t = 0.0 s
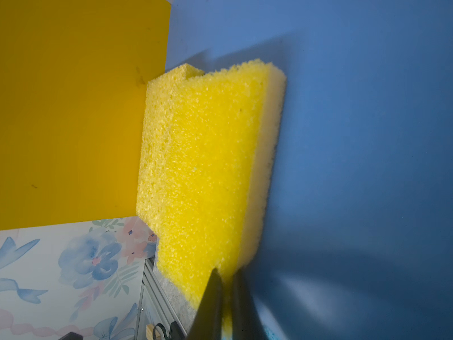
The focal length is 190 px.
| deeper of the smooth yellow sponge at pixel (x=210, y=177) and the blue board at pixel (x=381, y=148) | smooth yellow sponge |
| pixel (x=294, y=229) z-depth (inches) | 3.1 |
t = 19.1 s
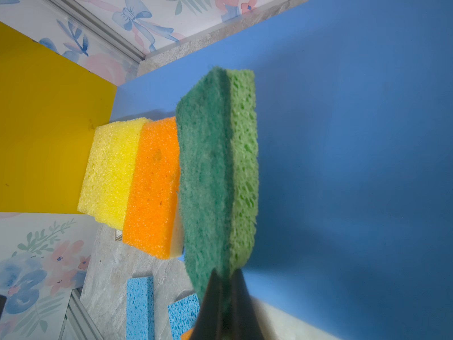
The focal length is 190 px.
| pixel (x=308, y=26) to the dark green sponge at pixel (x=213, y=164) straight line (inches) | 4.9 |
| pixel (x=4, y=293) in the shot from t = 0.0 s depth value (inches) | 15.7 |
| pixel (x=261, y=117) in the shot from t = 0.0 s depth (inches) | 2.9 |
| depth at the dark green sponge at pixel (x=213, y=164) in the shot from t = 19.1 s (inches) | 3.3 |
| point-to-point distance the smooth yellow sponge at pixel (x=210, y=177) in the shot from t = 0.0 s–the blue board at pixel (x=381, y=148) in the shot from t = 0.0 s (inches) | 2.6 |
